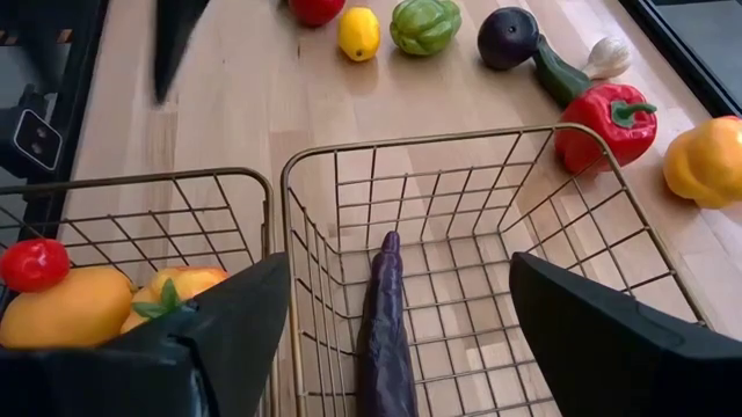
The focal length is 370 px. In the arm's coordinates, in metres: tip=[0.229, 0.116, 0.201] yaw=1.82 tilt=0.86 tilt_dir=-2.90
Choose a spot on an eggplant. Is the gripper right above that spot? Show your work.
Eggplant: pixel (386, 330)
Where the gripper would land: (385, 353)
Offset right in the image ≈ 0.001 m
Offset up in the image ≈ 0.016 m
Image right, in the arm's axes = (cos(yaw), sin(yaw)) = (cos(1.82), sin(1.82)) = (-0.247, 0.969)
Image up, in the arm's axes = (-sin(yaw), cos(yaw)) = (-0.969, -0.247)
Move = offset right × image right + offset up × image up = 0.001 × (-0.247, 0.969) + 0.016 × (-0.969, -0.247) = (-0.016, -0.003) m
New position = tip + move = (0.229, 0.116) + (-0.016, -0.003) = (0.213, 0.113) m
Distance to move = √((-0.016)² + (-0.003)²) = 0.016 m
Lined up (within 0.02 m)? 0.016 < 0.02, so yes
